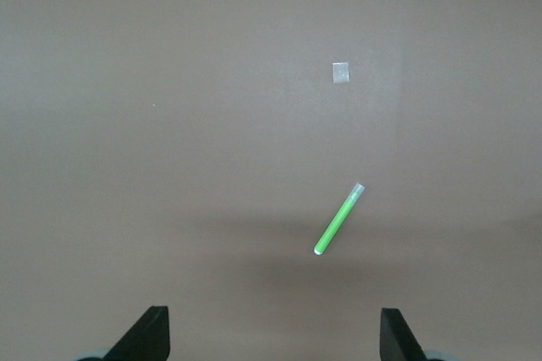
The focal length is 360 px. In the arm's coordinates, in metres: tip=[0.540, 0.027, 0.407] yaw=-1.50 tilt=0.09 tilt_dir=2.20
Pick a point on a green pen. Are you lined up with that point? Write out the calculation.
Green pen: at (331, 230)
Where the gripper would land: (312, 184)
Gap right in the image ≈ 0.030 m
Gap up in the image ≈ -0.070 m
Image right, in the arm's axes = (cos(yaw), sin(yaw)) = (cos(-1.50), sin(-1.50)) = (0.071, -0.997)
Image up, in the arm's axes = (-sin(yaw), cos(yaw)) = (0.997, 0.071)
Move = gap right × image right + gap up × image up = 0.030 × (0.071, -0.997) + (-0.070) × (0.997, 0.071) = (-0.068, -0.035) m
Goal = tip + move = (0.540, 0.027) + (-0.068, -0.035) = (0.472, -0.008) m
Length of the move = √((-0.068)² + (-0.035)²) = 0.076 m
Lined up (within 0.02 m)? 0.076 ≥ 0.02, so no
